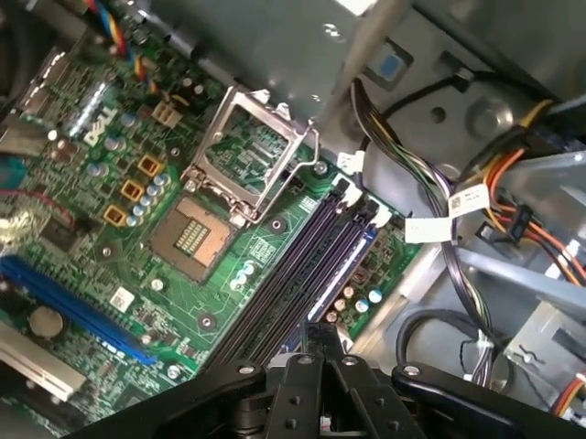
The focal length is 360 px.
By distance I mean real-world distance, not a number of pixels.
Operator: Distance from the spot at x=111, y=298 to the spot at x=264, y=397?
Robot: ~16.1 centimeters
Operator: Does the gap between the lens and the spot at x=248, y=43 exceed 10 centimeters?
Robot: yes
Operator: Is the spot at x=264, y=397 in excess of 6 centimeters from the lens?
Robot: yes
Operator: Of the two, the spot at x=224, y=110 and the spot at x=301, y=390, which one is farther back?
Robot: the spot at x=224, y=110
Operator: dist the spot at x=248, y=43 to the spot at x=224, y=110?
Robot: ~5.9 centimeters
